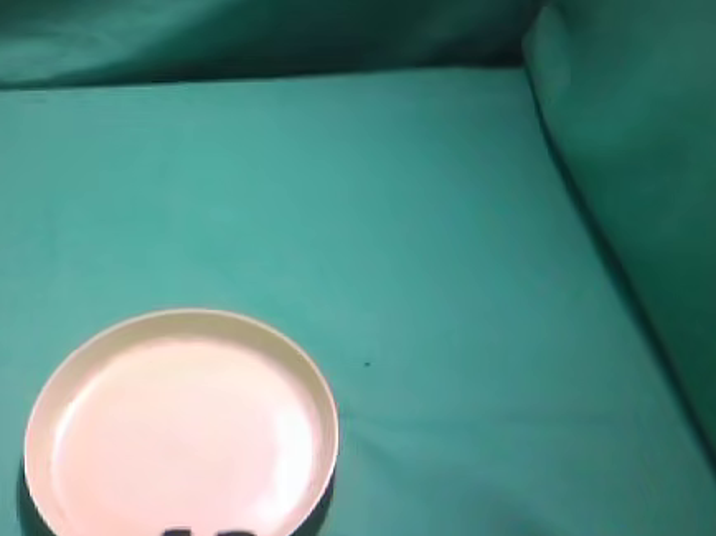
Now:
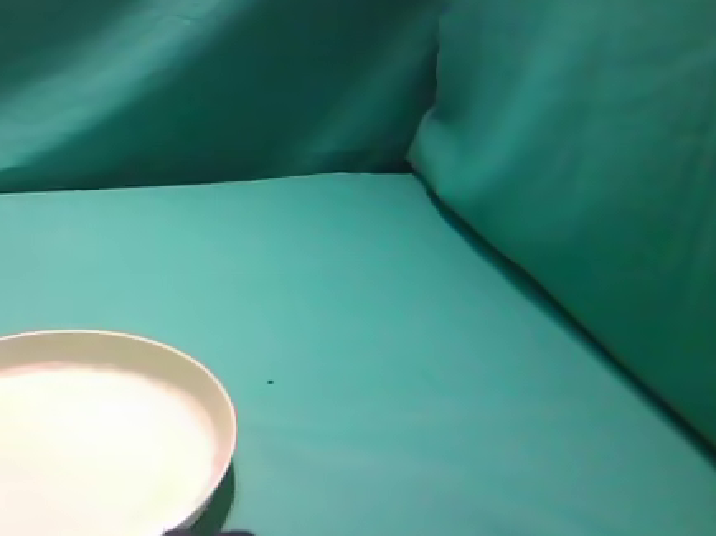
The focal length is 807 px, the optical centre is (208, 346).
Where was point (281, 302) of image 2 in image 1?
[380, 259]
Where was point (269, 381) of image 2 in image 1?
[366, 363]
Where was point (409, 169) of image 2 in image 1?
[521, 62]
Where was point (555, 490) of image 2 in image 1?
[588, 498]
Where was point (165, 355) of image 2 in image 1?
[279, 340]
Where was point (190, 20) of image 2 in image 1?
out of view
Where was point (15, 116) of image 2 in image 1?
[128, 6]
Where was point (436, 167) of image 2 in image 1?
[547, 85]
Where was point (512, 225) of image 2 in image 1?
[610, 192]
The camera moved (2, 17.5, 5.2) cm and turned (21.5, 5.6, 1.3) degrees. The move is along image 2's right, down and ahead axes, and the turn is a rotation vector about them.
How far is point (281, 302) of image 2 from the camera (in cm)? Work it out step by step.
Same point in image 1: (380, 259)
Lens distortion: small
Without the rotation = (380, 259) rotated by (-21.5, -5.6, -1.3) degrees = (303, 564)
Disparity in y = 564 − 302 = 262 px
Pixels from centre = 564 − 346 = 218 px
Depth = (focal length × move down − pixels from centre × move ahead) / disparity = (807 × 17.5 − 218 × 5.2) / 262 = (14122.5 − 1133.6) / 262 = 12988.9 / 262 = 49.6 cm
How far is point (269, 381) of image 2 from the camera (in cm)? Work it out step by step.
Same point in image 1: (366, 363)
Lens distortion: small
Without the rotation = (366, 363) rotated by (-21.5, -5.6, -1.3) degrees = (298, 678)
Disparity in y = 678 − 381 = 297 px
Pixels from centre = 678 − 346 = 332 px
Depth = (focal length × move down − pixels from centre × move ahead) / disparity = (807 × 17.5 − 332 × 5.2) / 297 = (14122.5 − 1726.4) / 297 = 12396.1 / 297 = 41.7 cm
